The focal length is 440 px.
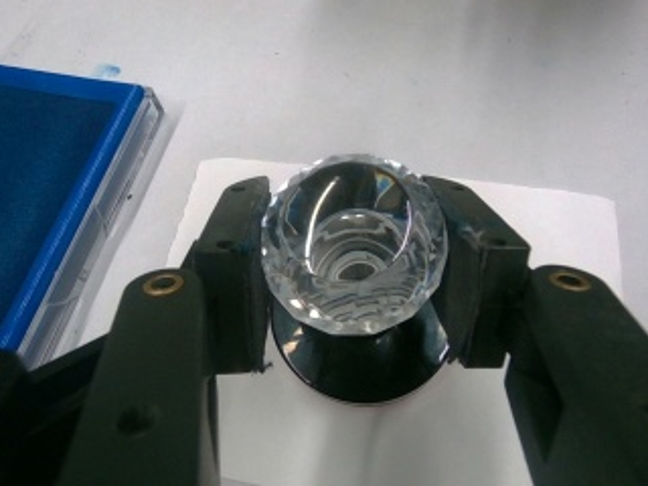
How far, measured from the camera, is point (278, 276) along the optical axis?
8.9 centimetres

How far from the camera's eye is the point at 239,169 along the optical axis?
0.531 ft

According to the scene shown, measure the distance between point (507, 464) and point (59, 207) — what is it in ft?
0.517

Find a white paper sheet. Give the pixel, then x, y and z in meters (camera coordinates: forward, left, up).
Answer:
[561, 221], at (0.145, -0.079, 0.007)

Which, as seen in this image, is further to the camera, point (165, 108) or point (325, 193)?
point (165, 108)

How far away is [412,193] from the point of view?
0.327 ft

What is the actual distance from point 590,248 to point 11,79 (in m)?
0.218

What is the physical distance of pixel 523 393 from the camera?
0.250ft

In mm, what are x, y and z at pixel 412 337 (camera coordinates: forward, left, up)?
(102, -20, -22)

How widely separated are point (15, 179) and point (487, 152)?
16.6cm

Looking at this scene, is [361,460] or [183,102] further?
[183,102]

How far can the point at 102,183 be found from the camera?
149 millimetres

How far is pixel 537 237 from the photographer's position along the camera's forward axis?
0.144m

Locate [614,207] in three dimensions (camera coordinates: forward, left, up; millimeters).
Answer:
(146, -97, 12)

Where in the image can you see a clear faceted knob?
(353, 244)

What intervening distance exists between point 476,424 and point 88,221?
137mm

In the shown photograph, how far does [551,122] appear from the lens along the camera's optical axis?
16.0cm

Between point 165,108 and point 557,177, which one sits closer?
point 557,177

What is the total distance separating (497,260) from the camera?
0.260 ft
